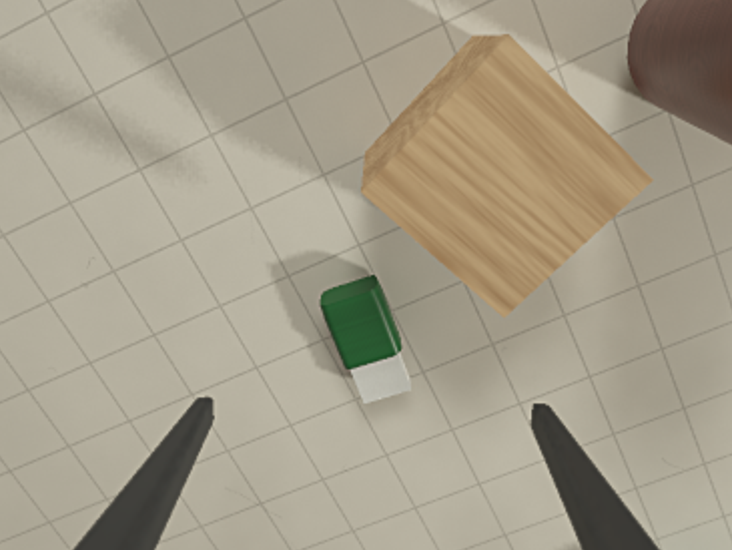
How far are point (143, 59) and the plug at (366, 338) from each other? Measure in inches. Answer: Somewhere around 4.8 inches.
Which one is closer to the lens, point (203, 486) or the plug at (366, 338), in this image? Answer: The plug at (366, 338), it seems.
Please give distance of point (438, 290) from the block at (498, 171). Measure in inches. Answer: About 3.1 inches, straight-line.
Give the depth of the block at (498, 171) relative to the camera. Measure in inches. Answer: Approximately 5.5 inches.
From point (203, 486), how far is point (412, 410)? Measure in inches. Answer: Just about 3.7 inches.
which of point (143, 59) and point (412, 410) does the camera see from farther away Answer: Point (412, 410) is further.
How far does the camera sit from point (664, 312)? Measure in inches. Answer: 8.4 inches.
